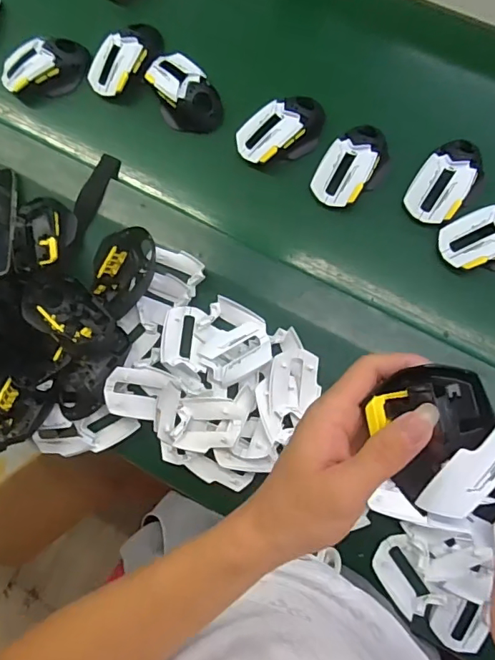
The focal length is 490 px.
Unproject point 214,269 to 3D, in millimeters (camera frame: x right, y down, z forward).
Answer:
(-40, -73, 597)

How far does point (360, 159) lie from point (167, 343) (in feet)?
1.042

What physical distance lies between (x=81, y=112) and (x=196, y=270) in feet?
0.929

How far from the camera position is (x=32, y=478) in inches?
27.08

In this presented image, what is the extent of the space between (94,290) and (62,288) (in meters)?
0.038

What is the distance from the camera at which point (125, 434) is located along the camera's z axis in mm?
591

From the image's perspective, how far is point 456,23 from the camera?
0.890 meters

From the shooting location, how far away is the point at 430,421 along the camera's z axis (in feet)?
0.842

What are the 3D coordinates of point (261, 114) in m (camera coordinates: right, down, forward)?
(0.017, -0.269, 0.615)

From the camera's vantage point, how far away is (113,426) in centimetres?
59.1

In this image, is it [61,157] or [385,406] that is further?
[61,157]

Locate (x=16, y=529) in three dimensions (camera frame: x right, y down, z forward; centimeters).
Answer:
(-33.2, 28.6, 70.6)

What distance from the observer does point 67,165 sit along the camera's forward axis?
64.9cm

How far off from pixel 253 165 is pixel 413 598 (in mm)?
534

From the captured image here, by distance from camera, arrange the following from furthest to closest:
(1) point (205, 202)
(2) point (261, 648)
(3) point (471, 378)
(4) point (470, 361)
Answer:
(1) point (205, 202) > (4) point (470, 361) > (2) point (261, 648) > (3) point (471, 378)

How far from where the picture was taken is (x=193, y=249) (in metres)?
0.608

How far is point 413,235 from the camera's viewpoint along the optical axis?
1.966 feet

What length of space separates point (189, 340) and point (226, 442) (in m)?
0.133

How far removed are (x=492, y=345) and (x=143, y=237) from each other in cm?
42.7

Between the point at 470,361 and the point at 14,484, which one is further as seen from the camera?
the point at 14,484

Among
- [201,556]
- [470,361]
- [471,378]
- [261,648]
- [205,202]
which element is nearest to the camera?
[471,378]

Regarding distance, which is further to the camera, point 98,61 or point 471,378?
point 98,61

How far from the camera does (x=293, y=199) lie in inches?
24.39
